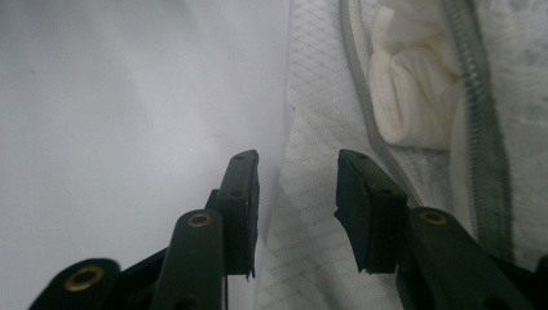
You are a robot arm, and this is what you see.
the surface at (x=388, y=271) or the surface at (x=244, y=120) farther away ... The surface at (x=244, y=120).
the surface at (x=52, y=225) depth from viewpoint ... 5 inches.
the surface at (x=350, y=101) distance from the surface at (x=36, y=129) ... 6 inches.
distance from camera to the surface at (x=203, y=39) ... 6 inches.
range to the surface at (x=36, y=129) ... 5 inches.
depth of the surface at (x=350, y=101) ... 5 inches.
